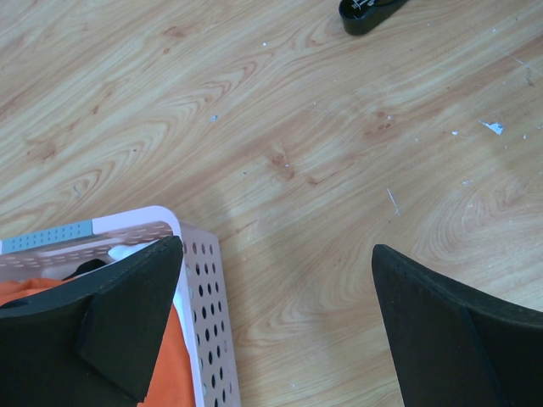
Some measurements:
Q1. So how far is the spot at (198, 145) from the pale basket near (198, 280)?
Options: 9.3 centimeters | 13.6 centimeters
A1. 13.6 centimeters

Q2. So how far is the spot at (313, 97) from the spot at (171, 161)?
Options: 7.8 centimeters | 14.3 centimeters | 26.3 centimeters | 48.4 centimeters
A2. 14.3 centimeters

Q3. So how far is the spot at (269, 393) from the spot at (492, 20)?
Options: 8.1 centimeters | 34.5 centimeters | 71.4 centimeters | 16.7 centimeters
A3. 34.5 centimeters

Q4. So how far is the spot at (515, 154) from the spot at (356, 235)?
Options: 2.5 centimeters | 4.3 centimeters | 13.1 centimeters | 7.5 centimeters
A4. 13.1 centimeters

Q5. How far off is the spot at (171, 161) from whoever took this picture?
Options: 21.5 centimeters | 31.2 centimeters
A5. 31.2 centimeters

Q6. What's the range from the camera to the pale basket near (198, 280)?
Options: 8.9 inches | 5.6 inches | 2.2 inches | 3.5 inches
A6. 8.9 inches

